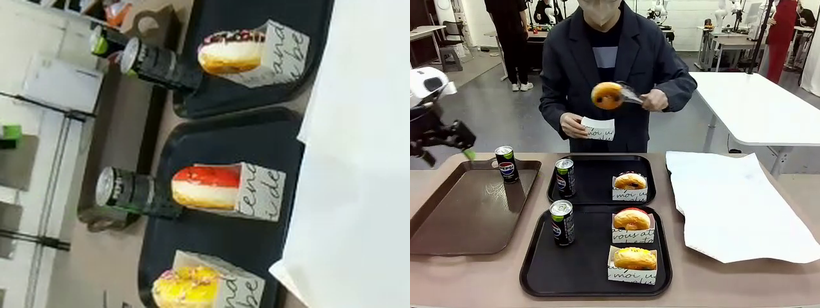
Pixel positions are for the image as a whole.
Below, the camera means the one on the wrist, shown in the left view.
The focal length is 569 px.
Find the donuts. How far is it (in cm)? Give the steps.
Position in the image: (233, 52)
Edges: (231, 33), (231, 72)
Span in the image = 72 - 33 = 39 px
Real span ≈ 4.2 cm
Depth = focal length * real span / span in the image = 569 * 4.2 / 39 = 61.3 cm
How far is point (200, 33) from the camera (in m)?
0.821
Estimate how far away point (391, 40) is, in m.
0.469
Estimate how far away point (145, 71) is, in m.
0.758
